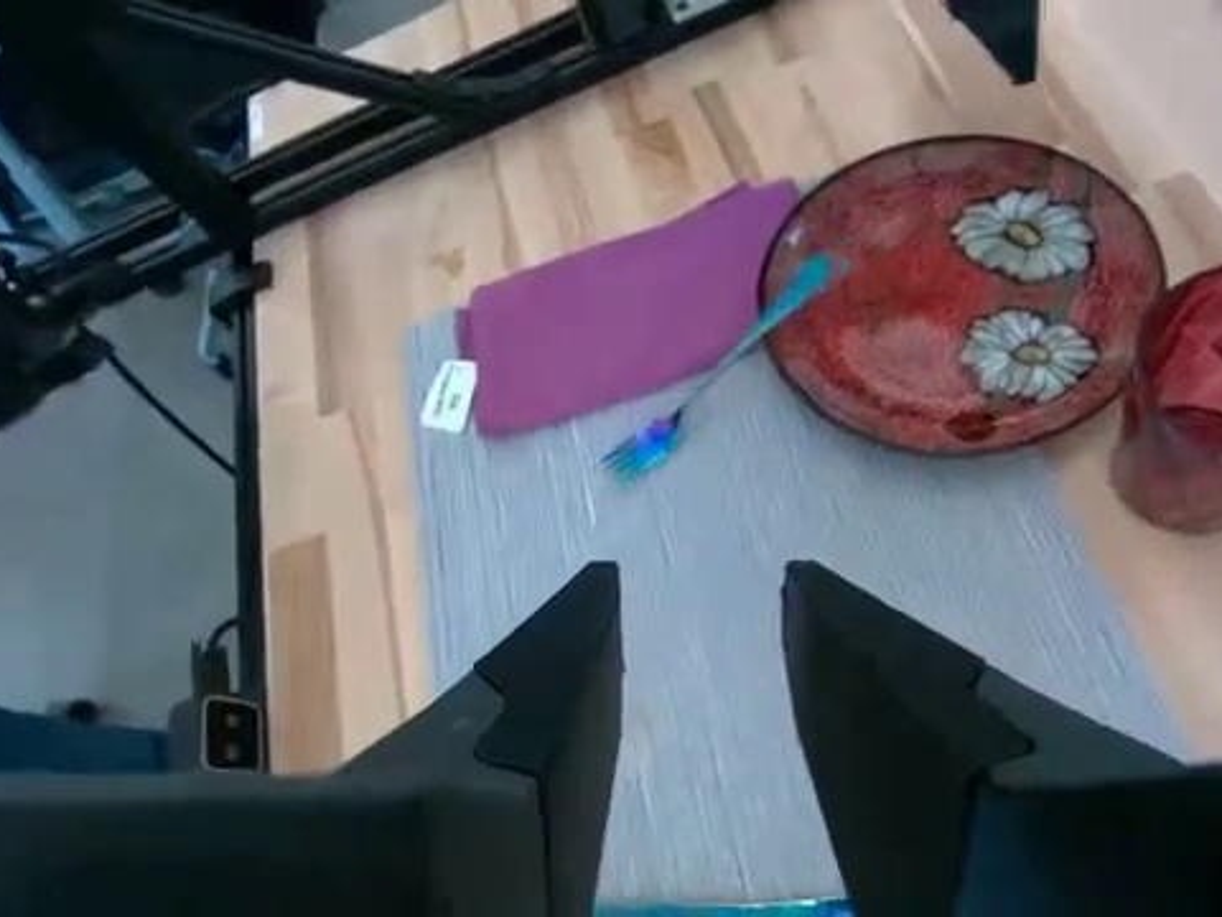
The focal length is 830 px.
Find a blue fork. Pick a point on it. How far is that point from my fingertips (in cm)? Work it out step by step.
Where the fingertips would meet: at (708, 602), depth ≈ 10.9 cm
Blue fork: at (645, 449), depth ≈ 50.1 cm
Forward = object depth − fingertip depth = 50.1 − 10.9 = 39.2 cm
Right of the fingertips ≈ 0.0 cm
Down from the fingertips ≈ -2.6 cm
Distance = √(forward² + right² + down²) = √(39.2² + 0.0² + (-2.6)²) = 39.3 cm
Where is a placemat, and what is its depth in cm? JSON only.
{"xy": [938, 531], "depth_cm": 43.3}
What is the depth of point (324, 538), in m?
0.545
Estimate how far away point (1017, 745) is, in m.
0.061
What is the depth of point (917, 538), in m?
0.434
